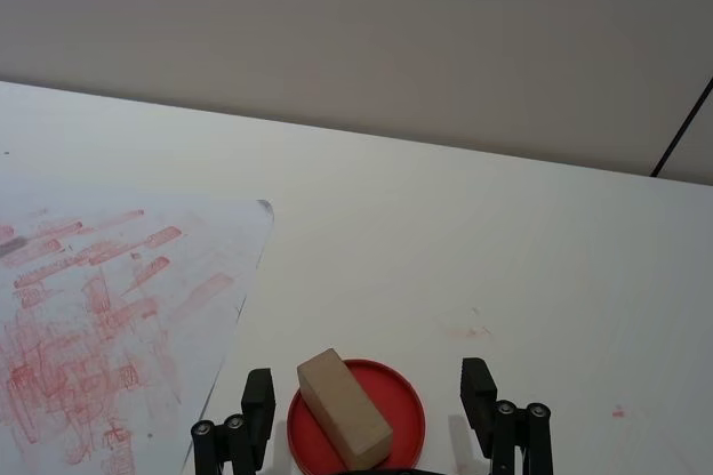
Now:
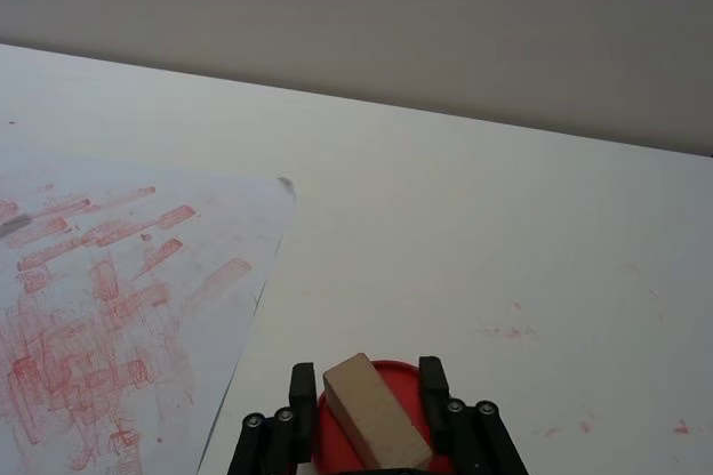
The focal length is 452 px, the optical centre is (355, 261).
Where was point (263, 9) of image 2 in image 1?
[243, 49]
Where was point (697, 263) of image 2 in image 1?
[633, 268]
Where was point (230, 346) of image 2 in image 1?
[214, 351]
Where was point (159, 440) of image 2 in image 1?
[149, 435]
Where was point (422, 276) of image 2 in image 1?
[389, 285]
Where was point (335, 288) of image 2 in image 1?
[310, 297]
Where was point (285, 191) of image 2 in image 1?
[264, 211]
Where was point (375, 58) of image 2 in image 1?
[345, 92]
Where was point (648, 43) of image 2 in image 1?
[582, 78]
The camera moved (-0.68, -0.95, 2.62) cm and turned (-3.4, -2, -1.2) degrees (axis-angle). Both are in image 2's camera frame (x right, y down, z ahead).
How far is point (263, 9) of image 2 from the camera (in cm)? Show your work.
Same point in image 1: (243, 49)
Lens distortion: small
With the camera's turn undone = (243, 49) rotated by (3.4, 2, 1.2) degrees = (261, 15)
Parallax in y = 15 − 9 = 6 px, too small to triangulate
Depth ≈ 32.5 cm
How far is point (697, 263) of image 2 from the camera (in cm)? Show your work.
Same point in image 1: (633, 268)
Lens distortion: small
With the camera's turn undone = (633, 268) rotated by (3.4, 2, 1.2) degrees = (655, 247)
Parallax in x = 655 − 697 = -42 px
Pixels from centre = 655 − 355 = 300 px
Depth = (focal length × move right − pixels from centre × move ahead) ÷ parallax = (452 × (-0.68) − 300 × 2.62) ÷ (-42) = (-307.36 − 786) ÷ (-42) = -1093.36 ÷ (-42) = 26.0 cm
